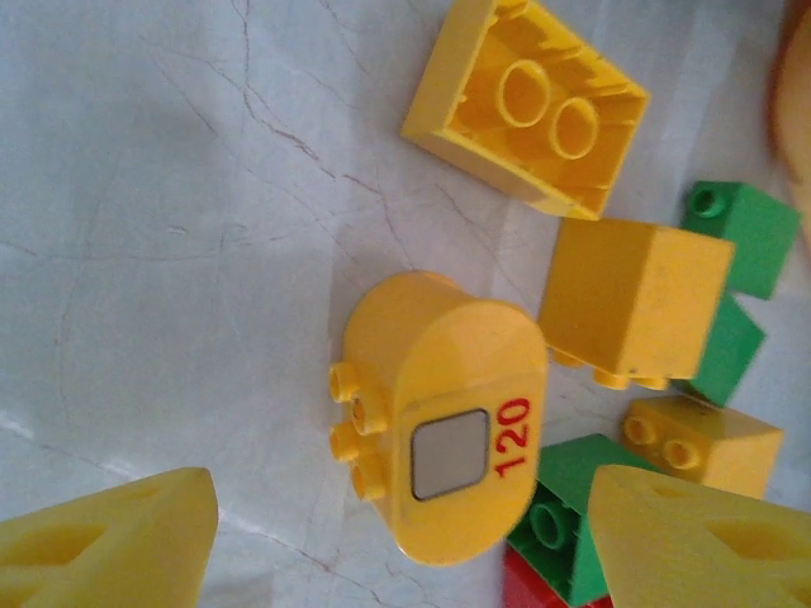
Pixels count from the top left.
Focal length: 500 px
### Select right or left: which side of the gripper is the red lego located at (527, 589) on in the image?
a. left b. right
b

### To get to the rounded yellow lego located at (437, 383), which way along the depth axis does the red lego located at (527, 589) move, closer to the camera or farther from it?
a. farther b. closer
b

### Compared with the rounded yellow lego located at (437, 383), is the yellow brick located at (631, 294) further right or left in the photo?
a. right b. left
a

